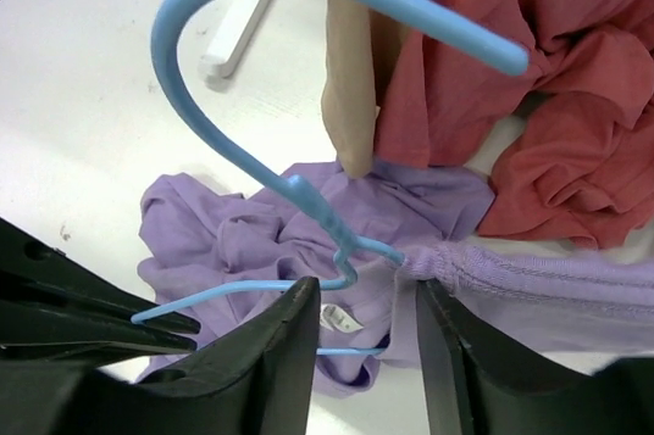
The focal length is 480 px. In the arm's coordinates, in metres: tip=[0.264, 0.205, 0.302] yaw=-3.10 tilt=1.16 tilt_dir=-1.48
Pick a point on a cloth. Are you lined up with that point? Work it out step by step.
Cloth: pixel (632, 21)
Spot straight below the gripper: (409, 340)
Error right in the image ≈ 0.199 m
Error up in the image ≈ 0.252 m
Image right, in the arm's axes = (cos(yaw), sin(yaw)) = (cos(-3.10), sin(-3.10)) = (-0.999, -0.042)
Image up, in the arm's axes = (-sin(yaw), cos(yaw)) = (0.042, -0.999)
Move = error right × image right + error up × image up = 0.199 × (-0.999, -0.042) + 0.252 × (0.042, -0.999) = (-0.188, -0.260) m
Goal = tip + move = (0.264, 0.205) + (-0.188, -0.260) = (0.076, -0.055) m
Length of the move = √((-0.188)² + (-0.260)²) = 0.321 m
Lined up (within 0.02 m)? 0.321 ≥ 0.02, so no
